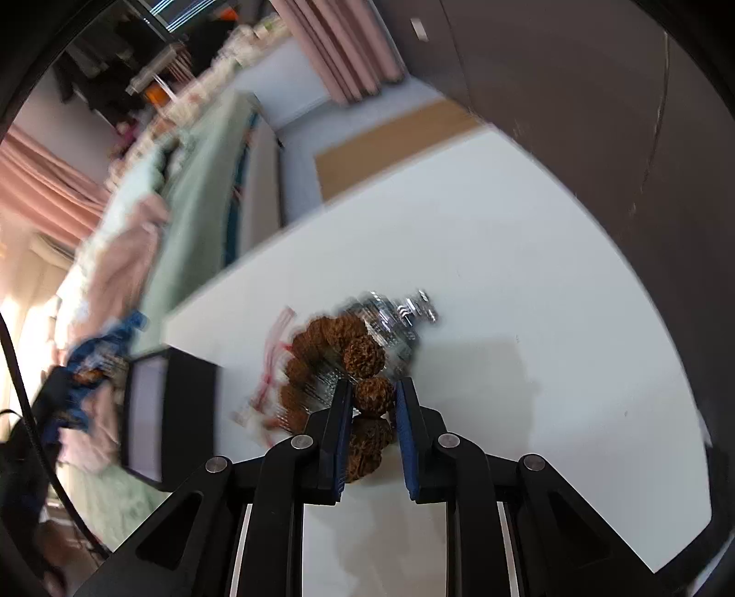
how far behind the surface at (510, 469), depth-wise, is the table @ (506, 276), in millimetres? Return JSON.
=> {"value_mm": 89}
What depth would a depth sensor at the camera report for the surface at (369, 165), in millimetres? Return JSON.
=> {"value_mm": 948}
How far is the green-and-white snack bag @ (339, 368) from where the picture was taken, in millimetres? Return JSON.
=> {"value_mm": null}
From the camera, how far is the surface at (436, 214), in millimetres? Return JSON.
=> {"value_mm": 193}
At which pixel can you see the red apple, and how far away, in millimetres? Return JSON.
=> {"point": null, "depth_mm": null}
